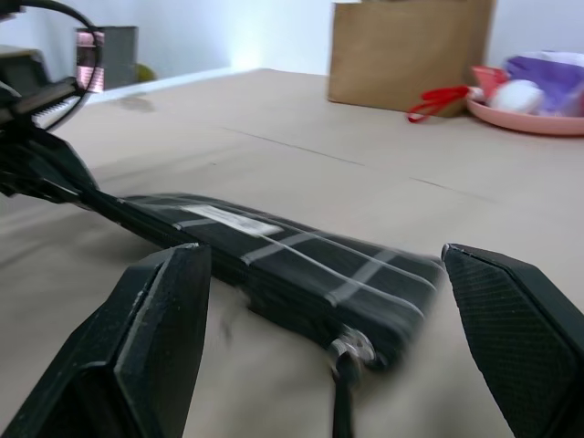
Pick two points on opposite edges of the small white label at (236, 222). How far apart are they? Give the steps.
Physical span ≈ 5.7 cm
Endpoints: (182, 206), (272, 233)
Apparent span = sqrt((272 - 182)^2 + (233 - 206)^2) = 94 px
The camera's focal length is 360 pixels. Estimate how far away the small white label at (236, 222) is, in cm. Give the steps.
Distance = focal length * physical span / apparent span = 360 * 5.7 / 94 = 21.8 cm
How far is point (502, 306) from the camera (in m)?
0.07
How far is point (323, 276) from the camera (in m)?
0.17
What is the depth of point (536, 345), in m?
0.06
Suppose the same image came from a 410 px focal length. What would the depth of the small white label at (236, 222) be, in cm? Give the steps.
Distance = focal length * physical span / apparent span = 410 * 5.7 / 94 = 24.9 cm
